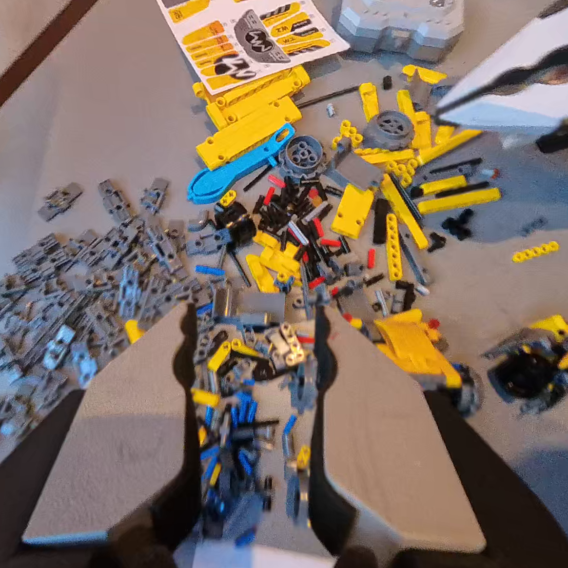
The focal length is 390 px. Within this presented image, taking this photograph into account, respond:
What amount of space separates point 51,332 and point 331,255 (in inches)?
8.80

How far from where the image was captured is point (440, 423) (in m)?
0.082

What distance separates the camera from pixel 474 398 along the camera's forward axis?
271 mm

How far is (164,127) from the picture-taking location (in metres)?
0.355

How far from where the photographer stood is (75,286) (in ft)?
0.956

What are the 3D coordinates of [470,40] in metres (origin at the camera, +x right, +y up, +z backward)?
(0.167, 0.215, -0.414)

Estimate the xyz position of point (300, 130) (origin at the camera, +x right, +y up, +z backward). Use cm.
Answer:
(1.1, 12.7, -36.8)

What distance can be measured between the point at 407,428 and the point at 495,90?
25.4 cm

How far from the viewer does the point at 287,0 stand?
0.405 metres

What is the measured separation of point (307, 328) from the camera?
31.1 cm

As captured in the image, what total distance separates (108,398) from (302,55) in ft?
1.177

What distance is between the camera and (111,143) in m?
0.344

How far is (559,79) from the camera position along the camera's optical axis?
285mm

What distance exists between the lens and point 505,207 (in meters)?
0.365

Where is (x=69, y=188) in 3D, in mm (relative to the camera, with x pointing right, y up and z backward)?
(-176, 74, -324)
